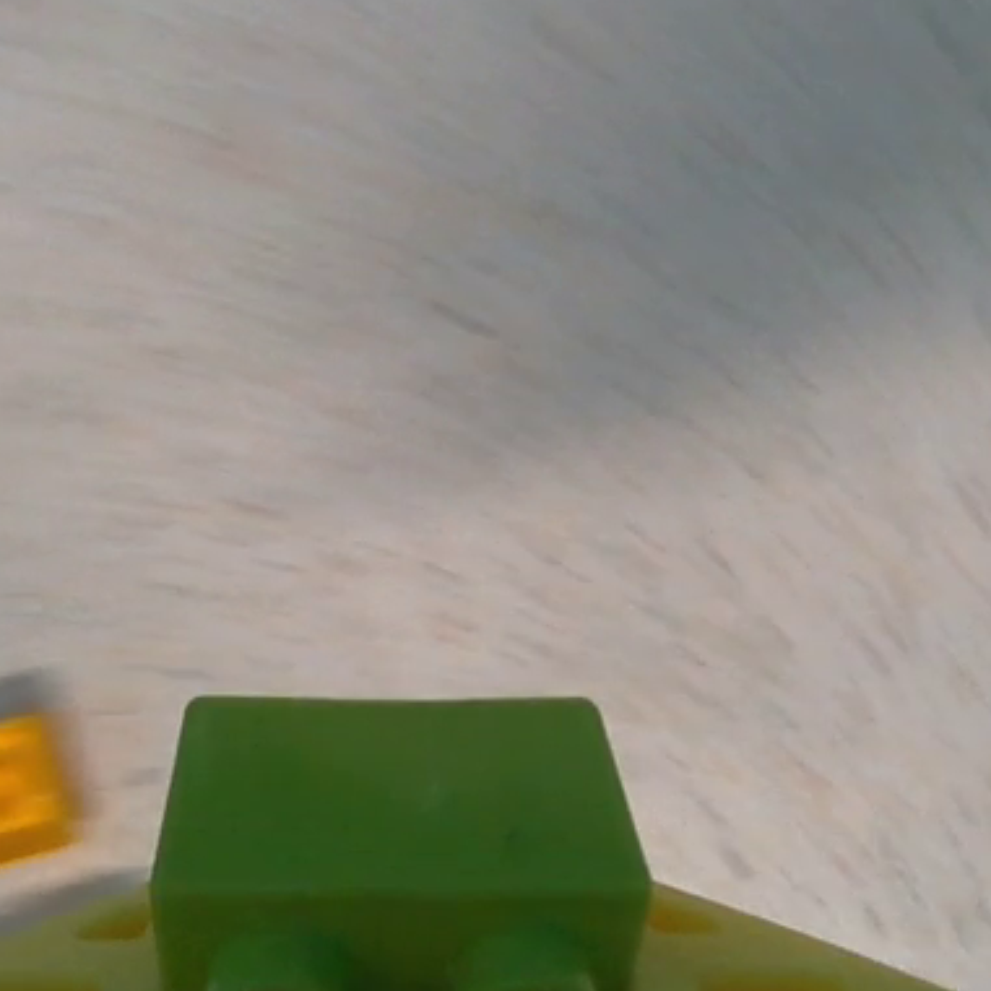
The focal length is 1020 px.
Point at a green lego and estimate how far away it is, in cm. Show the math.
Position in the image: (401, 890)
Edges: (157, 931), (643, 931)
Span in the image = 643 - 157 = 486 px
Physical span ≈ 3.2 cm
Distance from the camera = focal length × physical span / span in the image = 1020 × 3.2 / 486 = 6.7 cm
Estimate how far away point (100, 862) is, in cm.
23.8
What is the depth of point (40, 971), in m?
0.072
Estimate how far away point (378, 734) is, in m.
0.078
